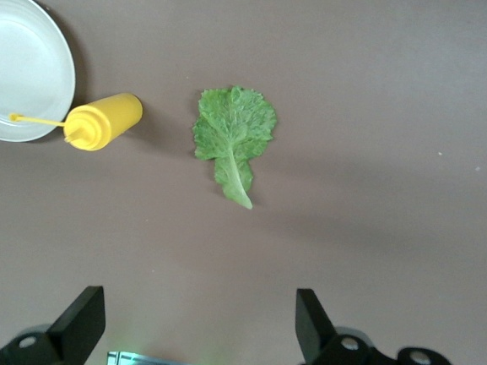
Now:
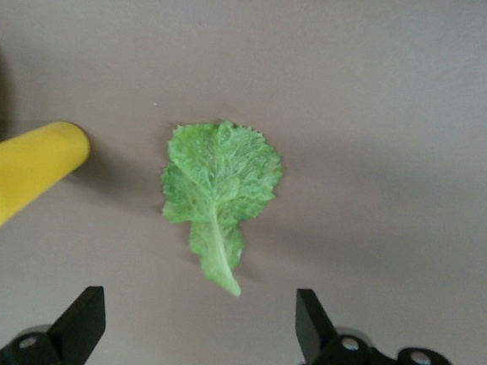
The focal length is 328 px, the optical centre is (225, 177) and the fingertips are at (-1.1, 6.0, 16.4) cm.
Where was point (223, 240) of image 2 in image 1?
[238, 170]
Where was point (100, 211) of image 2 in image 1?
[149, 157]
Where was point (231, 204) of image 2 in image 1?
[242, 145]
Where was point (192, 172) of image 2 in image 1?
[215, 121]
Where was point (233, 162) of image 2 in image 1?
[242, 114]
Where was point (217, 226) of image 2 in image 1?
[233, 159]
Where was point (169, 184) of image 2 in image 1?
[198, 134]
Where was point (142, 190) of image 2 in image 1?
[179, 140]
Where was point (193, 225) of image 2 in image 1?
[217, 161]
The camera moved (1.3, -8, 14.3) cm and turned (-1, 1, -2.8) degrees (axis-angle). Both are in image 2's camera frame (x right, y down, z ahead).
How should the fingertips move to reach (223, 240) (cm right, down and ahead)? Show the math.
Match in image 1: (238, 170)
Lens distortion: small
With the camera's turn undone = (238, 170) rotated by (1, -1, 2.8) degrees = (233, 165)
Disparity in y = 165 - 240 = -75 px
Pixels from centre = 165 - 177 = -12 px
Depth = (focal length · move down - pixels from centre · move ahead) / disparity = (328 · (-8) - (-12) · 14.3) / (-75) = (-2624 - (-171.6)) / (-75) = -2452.4 / (-75) = 32.7 cm
Right of the camera = (x - centre x) · depth / focal length = (223 - 225) · 32.7 / 328 = -0.2 cm
Down from the camera = (y - centre y) · depth / focal length = (240 - 177) · 32.7 / 328 = 6.3 cm
From the fingertips = (right, down, depth) - fingertips = (-0.2, 6.3, 32.7) - (-1.1, 6.0, 16.4) = (0.9, 0.3, 16.3) cm
Between the fingers? no
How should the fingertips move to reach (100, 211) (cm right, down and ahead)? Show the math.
Match in image 1: (149, 157)
Lens distortion: small
With the camera's turn undone = (149, 157) rotated by (1, -1, 2.8) degrees = (144, 147)
Disparity in y = 147 - 211 = -64 px
Pixels from centre = 147 - 177 = -30 px
Depth = (focal length · move down - pixels from centre · move ahead) / disparity = (328 · (-8) - (-30) · 14.3) / (-64) = (-2624 - (-429)) / (-64) = -2195 / (-64) = 34.3 cm
Right of the camera = (x - centre x) · depth / focal length = (100 - 225) · 34.3 / 328 = -13.1 cm
Down from the camera = (y - centre y) · depth / focal length = (211 - 177) · 34.3 / 328 = 3.6 cm
From the fingertips = (right, down, depth) - fingertips = (-13.1, 3.6, 34.3) - (-1.1, 6.0, 16.4) = (-12.0, -2.4, 17.9) cm
Between the fingers? no
